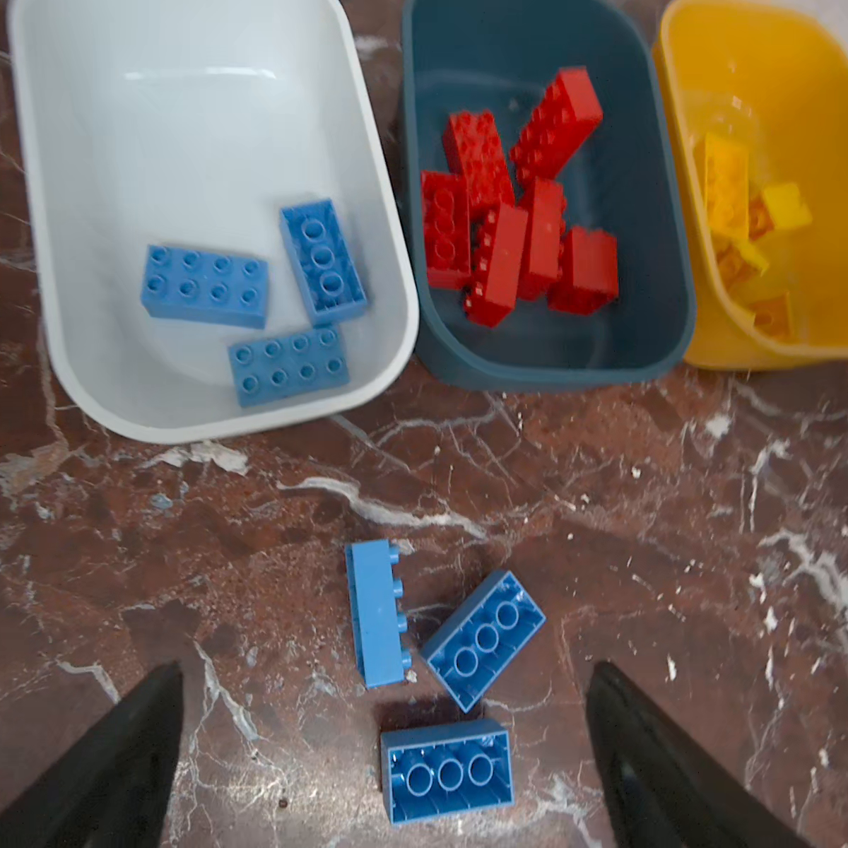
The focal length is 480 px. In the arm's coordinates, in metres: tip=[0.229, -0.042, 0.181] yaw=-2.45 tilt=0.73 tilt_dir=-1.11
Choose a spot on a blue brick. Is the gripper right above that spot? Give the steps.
Blue brick: at (492, 625)
Going straight down, the gripper lands at: (313, 602)
Gap right in the image ≈ 0.094 m
Gap up in the image ≈ -0.010 m
Image right, in the arm's axes = (cos(yaw), sin(yaw)) = (cos(-2.45), sin(-2.45)) = (-0.770, -0.638)
Image up, in the arm's axes = (-sin(yaw), cos(yaw)) = (0.638, -0.770)
Move = gap right × image right + gap up × image up = 0.094 × (-0.770, -0.638) + (-0.010) × (0.638, -0.770) = (-0.079, -0.052) m
New position = tip + move = (0.229, -0.042) + (-0.079, -0.052) = (0.150, -0.094) m
Distance to move = √((-0.079)² + (-0.052)²) = 0.095 m
Lined up (within 0.02 m)? 0.095 ≥ 0.02, so no
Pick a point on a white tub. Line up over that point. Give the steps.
White tub: at (196, 113)
Going straight down, the gripper lands at: (313, 602)
Gap right in the image ≈ -0.083 m
Gap up in the image ≈ 0.275 m
Image right, in the arm's axes = (cos(yaw), sin(yaw)) = (cos(-2.45), sin(-2.45)) = (-0.770, -0.638)
Image up, in the arm's axes = (-sin(yaw), cos(yaw)) = (0.638, -0.770)
Move = gap right × image right + gap up × image up = -0.083 × (-0.770, -0.638) + 0.275 × (0.638, -0.770) = (0.239, -0.159) m
New position = tip + move = (0.229, -0.042) + (0.239, -0.159) = (0.468, -0.201) m
Distance to move = √(0.239² + (-0.159)²) = 0.287 m
Lined up before moving (within 0.02 m)? 0.287 ≥ 0.02, so no
